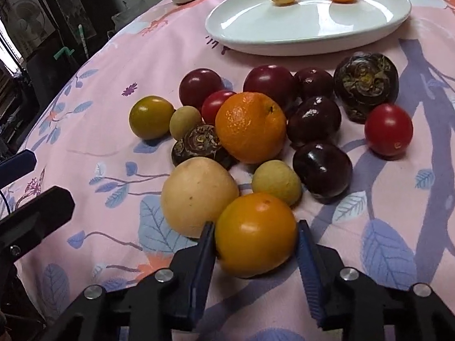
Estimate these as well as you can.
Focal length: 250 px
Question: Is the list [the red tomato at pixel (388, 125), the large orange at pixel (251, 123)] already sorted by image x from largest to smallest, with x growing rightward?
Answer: Yes

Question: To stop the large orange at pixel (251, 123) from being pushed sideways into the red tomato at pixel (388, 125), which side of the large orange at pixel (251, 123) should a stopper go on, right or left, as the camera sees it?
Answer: Right

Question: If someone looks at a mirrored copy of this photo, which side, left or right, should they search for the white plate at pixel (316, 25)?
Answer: Left

